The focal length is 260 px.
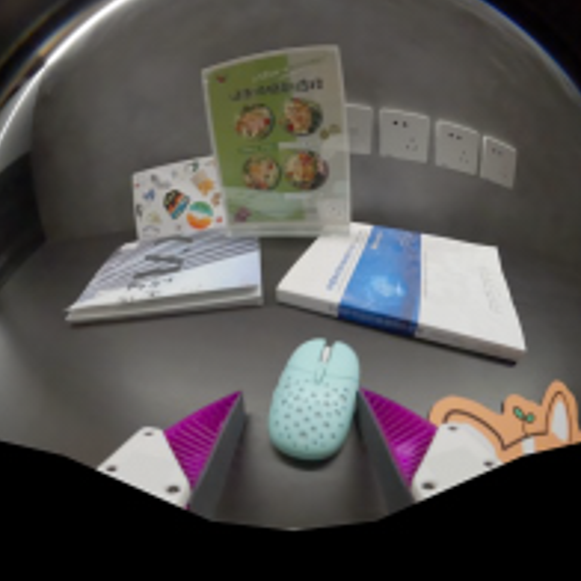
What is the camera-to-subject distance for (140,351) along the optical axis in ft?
0.804

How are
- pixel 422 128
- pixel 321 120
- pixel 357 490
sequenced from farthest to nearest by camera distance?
pixel 422 128, pixel 321 120, pixel 357 490

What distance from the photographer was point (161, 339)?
0.852 ft

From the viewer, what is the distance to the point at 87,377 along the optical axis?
0.681 ft

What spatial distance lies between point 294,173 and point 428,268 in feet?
0.770

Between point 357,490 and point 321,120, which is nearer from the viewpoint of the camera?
point 357,490

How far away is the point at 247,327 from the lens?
0.895ft

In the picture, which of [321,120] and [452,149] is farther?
[452,149]

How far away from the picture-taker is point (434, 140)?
33.9 cm

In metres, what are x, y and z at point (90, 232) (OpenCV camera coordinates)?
(-0.596, -0.175, 0.582)

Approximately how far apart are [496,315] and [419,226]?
0.843 feet

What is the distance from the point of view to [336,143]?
0.324 metres

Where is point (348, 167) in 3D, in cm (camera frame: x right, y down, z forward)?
(8.4, -18.0, 34.2)

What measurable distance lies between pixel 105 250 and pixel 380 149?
23.98 inches

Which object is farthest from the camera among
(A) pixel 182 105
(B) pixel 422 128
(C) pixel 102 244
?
(C) pixel 102 244

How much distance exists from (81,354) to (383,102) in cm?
58.0

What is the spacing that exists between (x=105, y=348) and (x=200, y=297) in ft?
0.456

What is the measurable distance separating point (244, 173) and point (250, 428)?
352 mm

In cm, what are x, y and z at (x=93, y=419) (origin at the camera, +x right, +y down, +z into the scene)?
(-19.1, 12.3, 16.8)

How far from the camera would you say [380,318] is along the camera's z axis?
9.86 inches

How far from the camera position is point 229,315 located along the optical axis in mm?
290

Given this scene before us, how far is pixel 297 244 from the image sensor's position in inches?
16.82

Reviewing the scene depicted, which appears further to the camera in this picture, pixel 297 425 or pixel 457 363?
pixel 457 363
